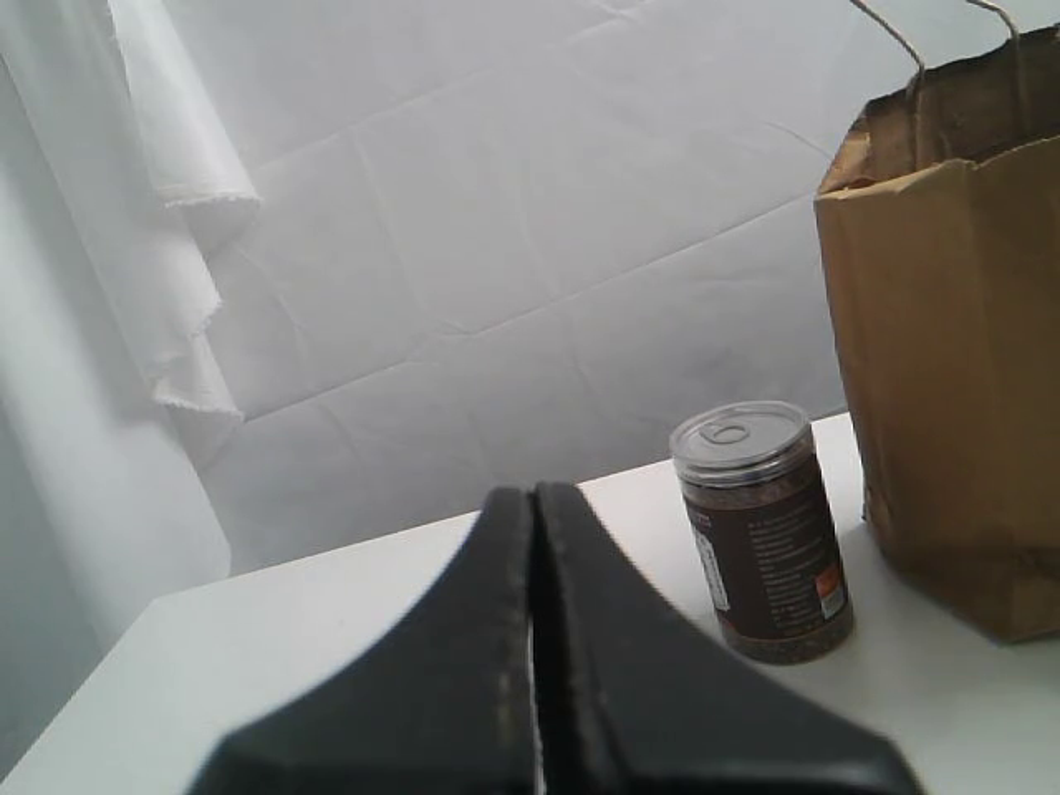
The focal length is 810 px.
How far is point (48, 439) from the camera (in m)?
0.746
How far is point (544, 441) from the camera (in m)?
0.904
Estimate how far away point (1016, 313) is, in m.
0.319
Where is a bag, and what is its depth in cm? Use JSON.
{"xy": [953, 348], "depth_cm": 34.3}
